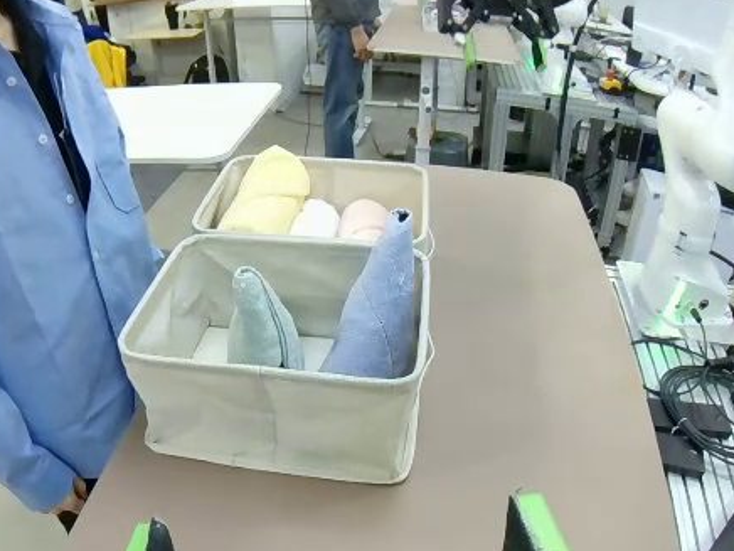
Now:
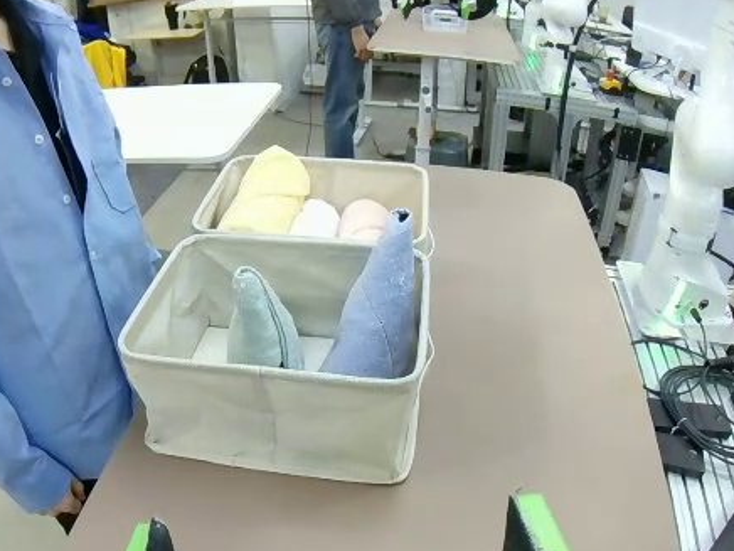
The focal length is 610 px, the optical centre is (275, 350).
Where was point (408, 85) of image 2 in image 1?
[408, 85]
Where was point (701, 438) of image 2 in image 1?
[701, 439]
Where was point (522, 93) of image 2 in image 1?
[522, 93]
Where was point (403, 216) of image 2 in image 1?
[402, 216]
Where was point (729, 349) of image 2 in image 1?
[729, 349]
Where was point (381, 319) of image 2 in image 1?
[381, 319]
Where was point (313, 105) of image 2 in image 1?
[313, 105]
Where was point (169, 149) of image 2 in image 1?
[169, 149]
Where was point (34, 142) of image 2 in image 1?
[38, 141]
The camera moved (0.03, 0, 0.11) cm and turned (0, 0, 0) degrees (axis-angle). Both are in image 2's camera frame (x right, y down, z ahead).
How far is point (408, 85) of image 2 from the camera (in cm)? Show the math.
Same point in image 1: (408, 85)
Lens distortion: too large to triangulate
Depth ~ 455.2 cm
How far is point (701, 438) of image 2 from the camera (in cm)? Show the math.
Same point in image 1: (701, 439)
Lens distortion: too large to triangulate
Depth ~ 72.9 cm
